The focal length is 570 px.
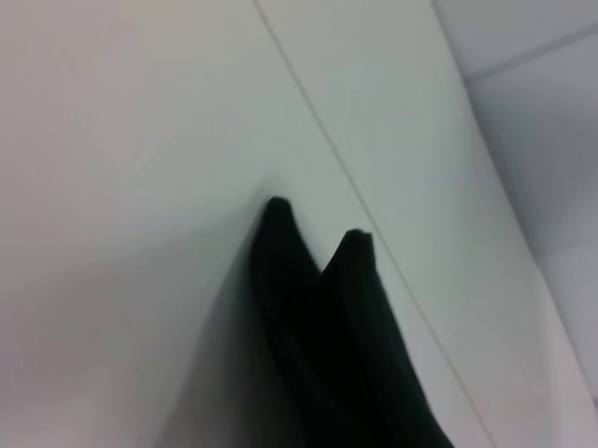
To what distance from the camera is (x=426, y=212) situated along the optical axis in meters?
0.565

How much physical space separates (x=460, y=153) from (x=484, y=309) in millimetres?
229

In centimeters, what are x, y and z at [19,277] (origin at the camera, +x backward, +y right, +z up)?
(-17.2, -8.2, -1.5)

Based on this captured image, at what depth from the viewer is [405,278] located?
465mm

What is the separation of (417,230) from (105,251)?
1.215 ft

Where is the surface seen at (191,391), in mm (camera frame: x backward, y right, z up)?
(-222, -39, -64)

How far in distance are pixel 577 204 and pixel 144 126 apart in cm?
95.7

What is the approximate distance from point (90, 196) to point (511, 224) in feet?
2.855

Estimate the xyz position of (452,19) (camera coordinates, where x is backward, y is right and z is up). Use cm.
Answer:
(-89.1, 24.8, 32.4)

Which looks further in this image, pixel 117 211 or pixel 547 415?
pixel 547 415

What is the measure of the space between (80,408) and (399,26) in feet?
1.993

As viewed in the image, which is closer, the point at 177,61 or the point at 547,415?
the point at 177,61

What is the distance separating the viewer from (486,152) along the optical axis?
37.37 inches

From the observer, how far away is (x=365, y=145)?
0.470 meters

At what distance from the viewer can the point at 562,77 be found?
2.952 ft

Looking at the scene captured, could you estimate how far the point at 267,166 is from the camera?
1.056 feet

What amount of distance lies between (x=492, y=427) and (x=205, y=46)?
451mm

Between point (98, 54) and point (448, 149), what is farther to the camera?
point (448, 149)

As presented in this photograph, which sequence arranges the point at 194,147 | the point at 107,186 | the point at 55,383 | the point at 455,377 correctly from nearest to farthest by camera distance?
the point at 55,383 → the point at 107,186 → the point at 194,147 → the point at 455,377

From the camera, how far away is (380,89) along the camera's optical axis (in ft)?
1.797

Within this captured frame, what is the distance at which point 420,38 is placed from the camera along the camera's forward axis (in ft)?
2.473

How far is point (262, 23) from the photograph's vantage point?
1.205 feet

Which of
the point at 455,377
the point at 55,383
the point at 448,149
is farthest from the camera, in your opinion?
the point at 448,149
